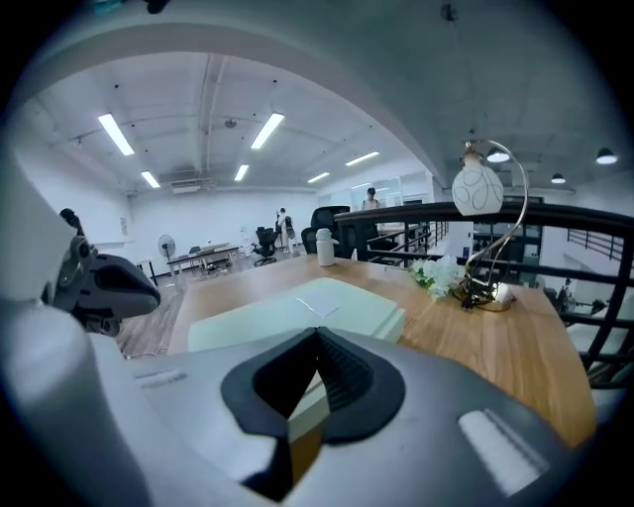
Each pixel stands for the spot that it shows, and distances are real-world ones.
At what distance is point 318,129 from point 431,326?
4798 millimetres

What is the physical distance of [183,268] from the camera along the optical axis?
4.254 m

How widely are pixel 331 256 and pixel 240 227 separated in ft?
18.069

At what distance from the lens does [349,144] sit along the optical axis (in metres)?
4.289

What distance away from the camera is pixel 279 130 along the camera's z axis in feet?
10.468

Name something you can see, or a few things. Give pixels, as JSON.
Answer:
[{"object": "folder", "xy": [298, 312]}]

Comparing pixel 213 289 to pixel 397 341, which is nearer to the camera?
pixel 397 341

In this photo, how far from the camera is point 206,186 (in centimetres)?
426.7

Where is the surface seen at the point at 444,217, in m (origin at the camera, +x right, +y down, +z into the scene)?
(0.532, -0.149, 0.505)

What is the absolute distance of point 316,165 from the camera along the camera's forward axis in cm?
560.6

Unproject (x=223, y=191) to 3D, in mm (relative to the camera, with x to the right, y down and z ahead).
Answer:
(-3495, -2298, 4835)

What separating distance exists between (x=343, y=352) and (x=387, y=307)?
214 mm

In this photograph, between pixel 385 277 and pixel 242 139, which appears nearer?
pixel 385 277

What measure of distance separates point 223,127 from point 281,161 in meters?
2.614

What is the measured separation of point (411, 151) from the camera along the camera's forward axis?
222.0 cm

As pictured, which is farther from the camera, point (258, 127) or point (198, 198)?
point (198, 198)

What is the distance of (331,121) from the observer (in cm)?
315.4

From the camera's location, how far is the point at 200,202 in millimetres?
4409
